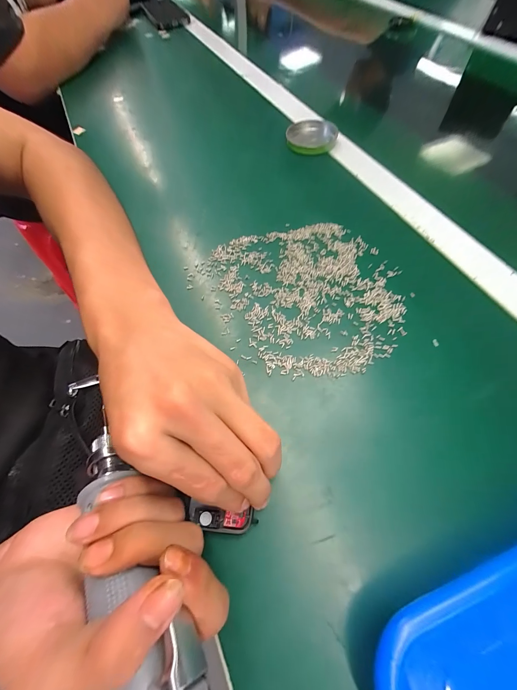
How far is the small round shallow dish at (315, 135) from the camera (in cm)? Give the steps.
Opposite edges: (285, 136), (337, 136)
Physical span ≈ 6.8 cm
Apparent span = 337 - 285 = 52 px
Focal length ≈ 270 px
Distance = focal length * physical span / apparent span = 270 * 6.8 / 52 = 35.3 cm
